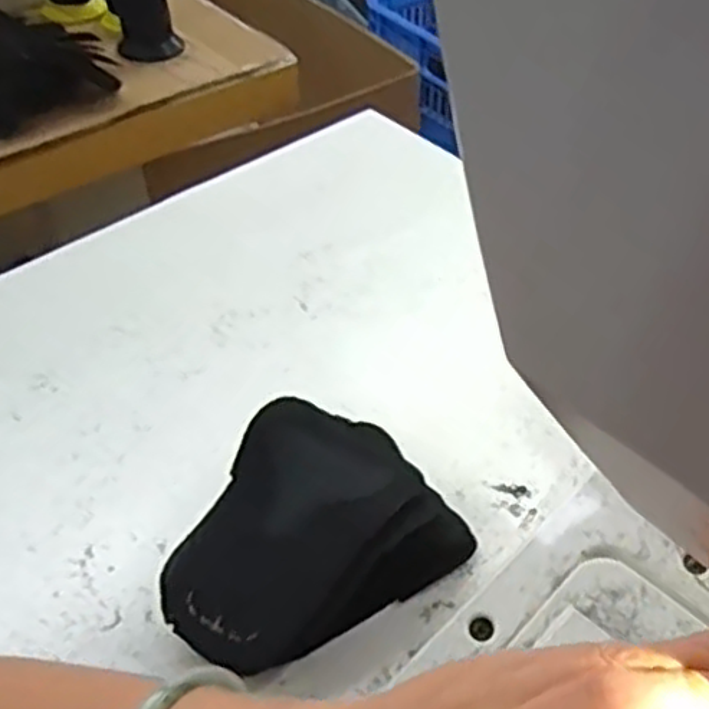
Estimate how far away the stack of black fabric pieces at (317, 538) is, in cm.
44.2
